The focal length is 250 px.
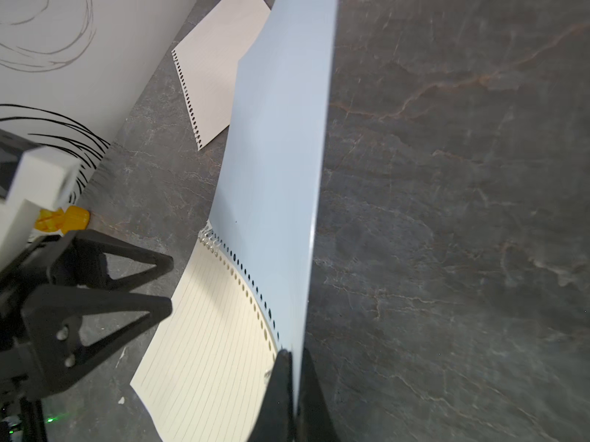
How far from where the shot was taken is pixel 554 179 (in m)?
0.164

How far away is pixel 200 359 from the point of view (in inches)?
9.88

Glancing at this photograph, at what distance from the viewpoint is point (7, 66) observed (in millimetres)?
387

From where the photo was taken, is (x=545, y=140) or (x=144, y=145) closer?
(x=545, y=140)

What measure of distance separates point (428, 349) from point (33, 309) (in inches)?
9.60

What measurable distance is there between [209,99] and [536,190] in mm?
377

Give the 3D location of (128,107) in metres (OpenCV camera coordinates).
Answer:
(-0.353, -0.226, 0.519)

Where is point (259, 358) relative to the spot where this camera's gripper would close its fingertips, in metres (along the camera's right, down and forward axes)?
(-0.031, 0.065, 0.127)

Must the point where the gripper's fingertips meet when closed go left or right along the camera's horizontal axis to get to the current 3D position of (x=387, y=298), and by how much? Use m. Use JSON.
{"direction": "right", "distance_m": 0.071}

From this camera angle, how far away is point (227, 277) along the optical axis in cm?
26.0

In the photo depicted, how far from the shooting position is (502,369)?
152 mm

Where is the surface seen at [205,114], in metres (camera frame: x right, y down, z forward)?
(-0.129, -0.144, 0.355)

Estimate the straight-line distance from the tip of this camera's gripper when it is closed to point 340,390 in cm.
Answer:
12.0

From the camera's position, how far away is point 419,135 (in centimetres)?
21.1

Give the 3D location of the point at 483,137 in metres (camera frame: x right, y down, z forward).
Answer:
(0.143, -0.059, 0.189)

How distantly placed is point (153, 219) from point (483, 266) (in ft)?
1.230

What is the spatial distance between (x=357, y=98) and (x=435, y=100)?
0.231 ft

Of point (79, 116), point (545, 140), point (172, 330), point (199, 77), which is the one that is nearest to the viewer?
point (545, 140)

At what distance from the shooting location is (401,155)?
0.702 ft

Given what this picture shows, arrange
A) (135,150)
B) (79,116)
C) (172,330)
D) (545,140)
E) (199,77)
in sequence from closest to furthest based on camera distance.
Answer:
(545,140) → (172,330) → (199,77) → (135,150) → (79,116)

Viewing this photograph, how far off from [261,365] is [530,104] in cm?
28.6

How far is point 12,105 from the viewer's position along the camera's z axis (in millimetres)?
409

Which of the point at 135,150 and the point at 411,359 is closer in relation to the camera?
the point at 411,359

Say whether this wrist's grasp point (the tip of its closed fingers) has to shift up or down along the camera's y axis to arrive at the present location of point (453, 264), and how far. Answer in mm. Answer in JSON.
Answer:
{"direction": "up", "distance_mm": 22}

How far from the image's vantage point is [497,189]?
17.7 cm

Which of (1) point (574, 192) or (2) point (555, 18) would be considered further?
(2) point (555, 18)

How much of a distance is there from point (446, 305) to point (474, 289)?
0.020 metres
